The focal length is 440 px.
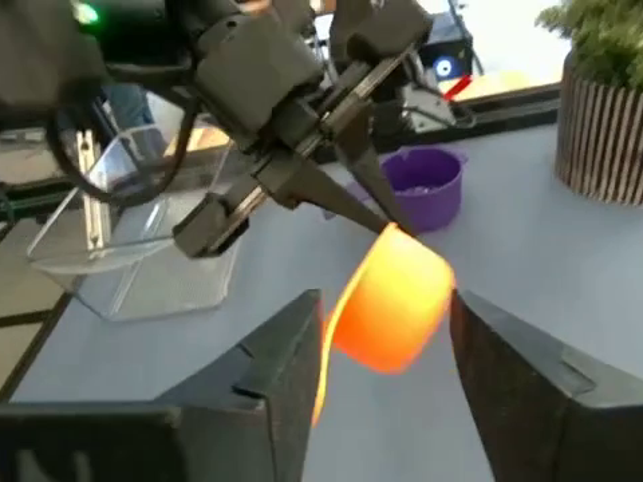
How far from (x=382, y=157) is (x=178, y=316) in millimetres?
298

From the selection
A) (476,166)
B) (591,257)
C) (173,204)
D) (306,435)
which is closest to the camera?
(306,435)

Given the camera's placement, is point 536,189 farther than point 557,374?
Yes

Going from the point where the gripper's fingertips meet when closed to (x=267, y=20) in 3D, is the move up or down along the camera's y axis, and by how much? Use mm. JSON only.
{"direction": "up", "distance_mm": 107}

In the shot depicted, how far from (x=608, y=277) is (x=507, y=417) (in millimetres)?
318

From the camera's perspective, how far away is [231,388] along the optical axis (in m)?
0.063

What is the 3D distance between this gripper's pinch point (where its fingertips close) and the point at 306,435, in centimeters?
3.6

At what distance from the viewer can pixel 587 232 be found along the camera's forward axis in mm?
370

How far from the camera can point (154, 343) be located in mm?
398

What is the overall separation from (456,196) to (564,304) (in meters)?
0.137

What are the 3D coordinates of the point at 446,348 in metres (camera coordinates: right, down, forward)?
(0.093, 0.080, 0.320)

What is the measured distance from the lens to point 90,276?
16.68 inches

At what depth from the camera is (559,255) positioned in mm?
359

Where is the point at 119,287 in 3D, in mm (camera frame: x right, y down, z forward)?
(-203, 47, 460)

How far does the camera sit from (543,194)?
0.420m

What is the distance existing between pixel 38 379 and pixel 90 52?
33.0 cm

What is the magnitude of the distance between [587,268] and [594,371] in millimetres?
327

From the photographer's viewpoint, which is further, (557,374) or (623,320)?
(623,320)

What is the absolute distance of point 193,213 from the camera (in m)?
0.230

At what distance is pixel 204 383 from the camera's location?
2.52 inches

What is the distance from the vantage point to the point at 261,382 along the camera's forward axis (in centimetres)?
6.4

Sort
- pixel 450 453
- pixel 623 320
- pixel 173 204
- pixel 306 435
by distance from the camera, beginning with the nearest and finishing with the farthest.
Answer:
pixel 306 435
pixel 450 453
pixel 623 320
pixel 173 204

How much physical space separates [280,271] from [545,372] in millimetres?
372

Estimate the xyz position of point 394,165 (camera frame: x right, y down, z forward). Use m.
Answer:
(0.075, -0.077, 0.445)

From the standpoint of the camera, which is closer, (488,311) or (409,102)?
(488,311)

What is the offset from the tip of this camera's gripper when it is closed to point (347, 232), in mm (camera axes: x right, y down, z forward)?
(9, -28, 342)

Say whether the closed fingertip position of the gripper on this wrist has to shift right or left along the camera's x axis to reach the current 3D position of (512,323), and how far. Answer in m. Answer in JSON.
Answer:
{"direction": "right", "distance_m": 0.019}
